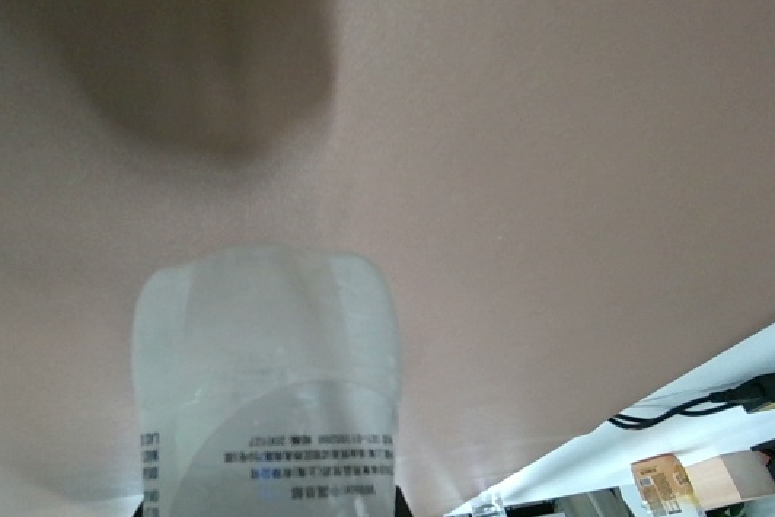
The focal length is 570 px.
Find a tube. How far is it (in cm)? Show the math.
Position in the image: (265, 427)
Opposite edges: (140, 452), (394, 452)
Span in pixels = 394 - 140 = 254 px
True span ≈ 5.1 cm
Depth = focal length · true span / span in pixels = 570 · 5.1 / 254 = 11.4 cm
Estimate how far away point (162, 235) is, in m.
0.21
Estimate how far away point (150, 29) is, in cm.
13.8
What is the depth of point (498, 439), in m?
0.63
